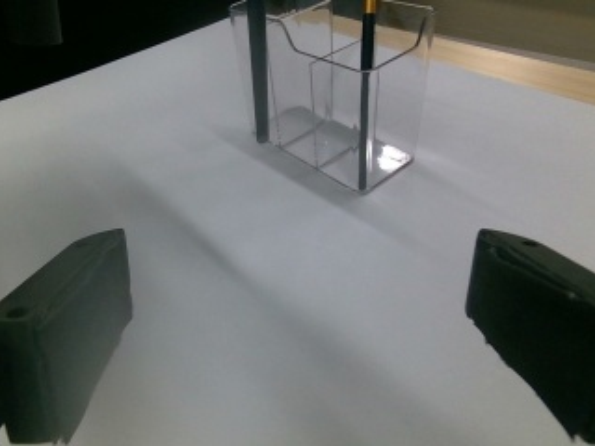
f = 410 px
the holder seen at 389,84 depth value ... 22.9 cm.
distance from camera to the spot at 396,64 ... 22.4 cm.
spatial distance the spot at 287,415 to the holder seen at 389,84 ... 17.8 cm.
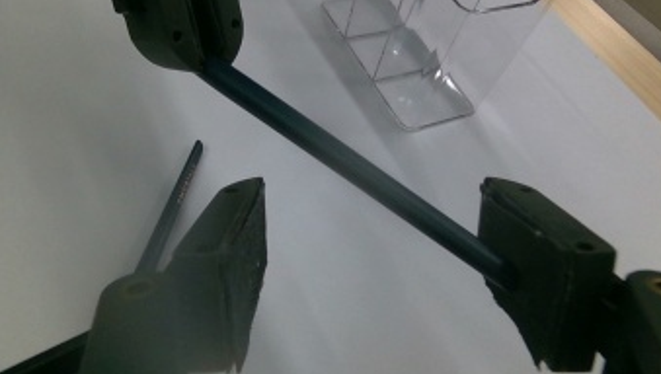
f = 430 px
the spot at 209,137 depth value ... 22.7 cm.
distance from camera to the spot at 468,355 ... 19.0 cm.
spatial distance the spot at 43,88 to the spot at 468,355 ... 25.3 cm.
